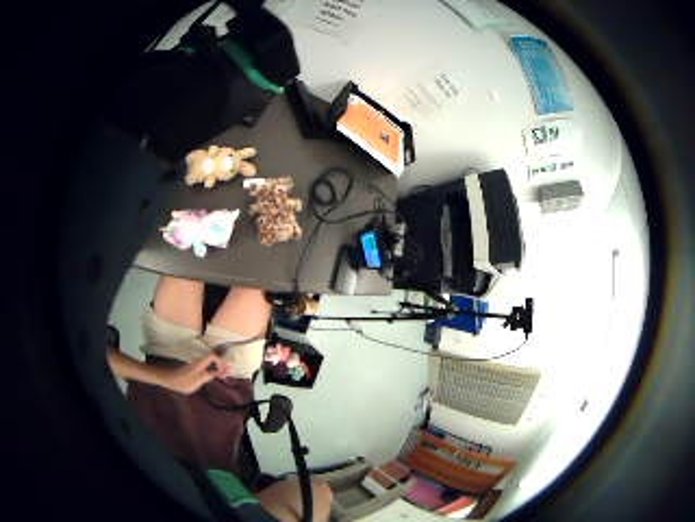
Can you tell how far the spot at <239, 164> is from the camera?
13.1 inches
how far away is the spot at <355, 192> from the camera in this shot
23.4 inches
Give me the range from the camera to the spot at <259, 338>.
16.2 inches
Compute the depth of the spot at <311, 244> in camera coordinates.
18.6 inches
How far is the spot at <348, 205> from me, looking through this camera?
22.4 inches
